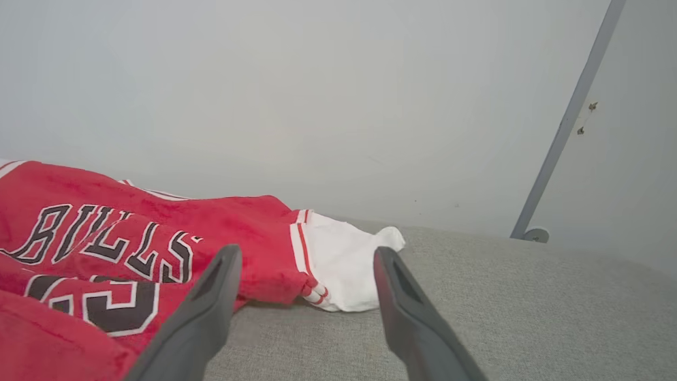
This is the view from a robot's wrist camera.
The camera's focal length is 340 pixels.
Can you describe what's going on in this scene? A robot gripper's two dark fingers reach in from the bottom of the view over a grey, fabric-like surface. A crumpled red jersey with white and black trim lies on the left, with a white piece of cloth at its right end. Behind it is a plain pale wall, with a slanted grey strip on the right.
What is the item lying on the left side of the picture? A red sports jersey
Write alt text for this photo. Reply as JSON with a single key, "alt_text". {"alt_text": "A red jersey with black and white lettering lies crumpled on a grey fabric surface in front of a pale wall, with two dark gripper fingers in the foreground."}
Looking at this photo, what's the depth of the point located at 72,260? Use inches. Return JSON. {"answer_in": 9.1}
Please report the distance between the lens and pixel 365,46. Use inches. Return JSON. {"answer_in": 18.6}
